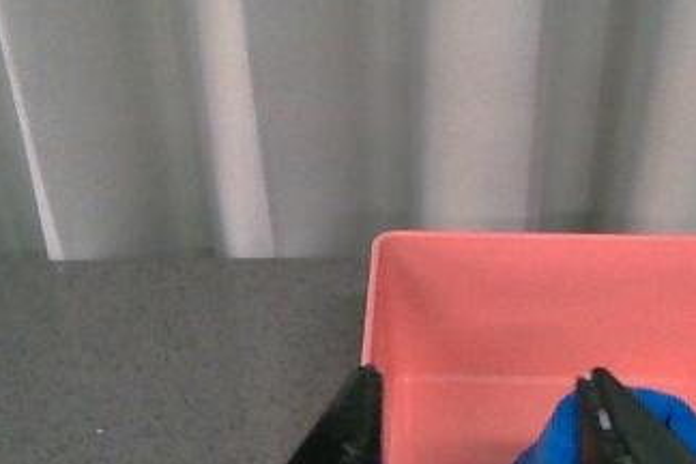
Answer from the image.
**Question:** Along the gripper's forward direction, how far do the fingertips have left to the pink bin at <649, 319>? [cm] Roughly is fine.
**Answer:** Approx. 34 centimeters.

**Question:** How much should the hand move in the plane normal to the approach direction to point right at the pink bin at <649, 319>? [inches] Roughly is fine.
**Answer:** Right by 6 inches and down by 10 inches.

